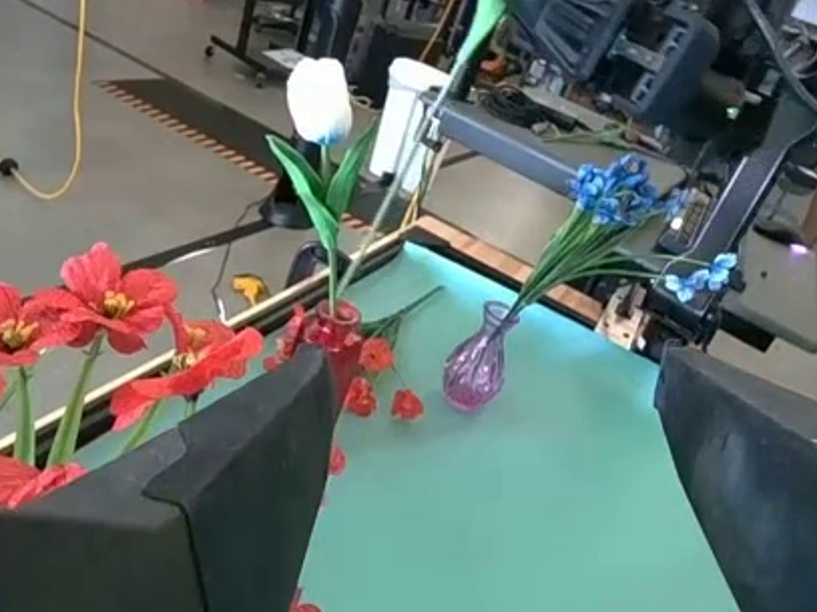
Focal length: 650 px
- Compared with the white tulip @ (320, 103), which side edge of the frame is the purple vase @ (474, 362) closer to, right or left?
= right
- Keeping the white tulip @ (320, 103) visible while masking the purple vase @ (474, 362), from which side of the image should a card slide in: left or right?
= right
- Rebuilding this photo as paper cutout layers, should the purple vase @ (474, 362) be placed behind the white tulip @ (320, 103)?
= yes
